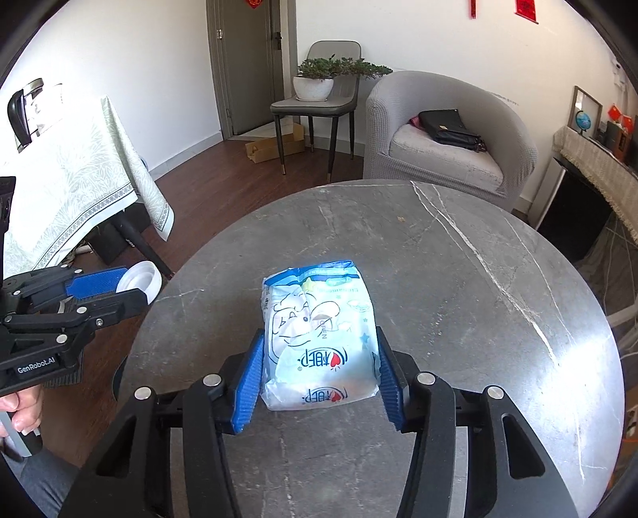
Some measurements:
Comparing how far the spot at (234,129) and the spot at (390,156) are from the camera, the nearer is the spot at (390,156).
The spot at (359,71) lies at roughly 96 centimeters from the camera.
The distance from the camera to the spot at (413,328) comes out to 15 centimeters.
Relative to the camera, the spot at (246,285) sits at a depth of 18 centimeters.
The estimated distance from the spot at (390,156) to the spot at (246,285) is 89 centimeters.
In camera coordinates, the spot at (395,439) has a depth of 10 centimeters.
